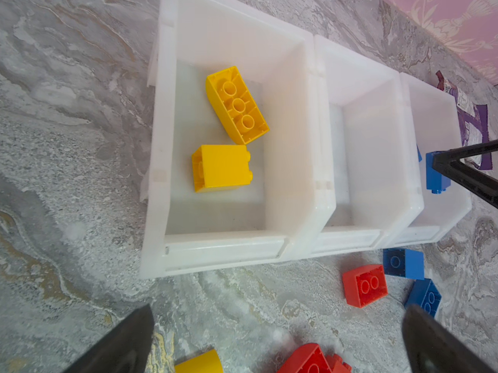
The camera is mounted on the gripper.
(1) With pixel x growing to the right, is the x of the yellow lego at (230, 98) minus the x of the red lego at (363, 281) positive or negative?
Solution: negative
(2) If a tool must reach the yellow lego at (230, 98) from the side not facing the red lego at (363, 281), is that right or left, from the camera's view?
Solution: left
